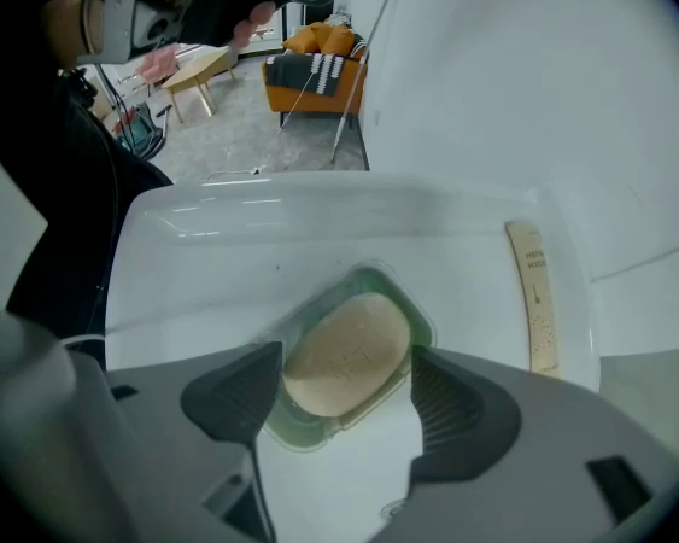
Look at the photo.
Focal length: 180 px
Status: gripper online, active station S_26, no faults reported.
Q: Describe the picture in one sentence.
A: A gripper's two dark fingers reach over a white basin where a beige bar of soap sits in a green dish, with an orange sofa in the room behind.
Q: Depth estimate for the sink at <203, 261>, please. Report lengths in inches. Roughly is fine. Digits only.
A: 6
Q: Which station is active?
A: S_26
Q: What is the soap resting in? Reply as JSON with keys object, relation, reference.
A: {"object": "soap", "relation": "in", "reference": "green dish"}
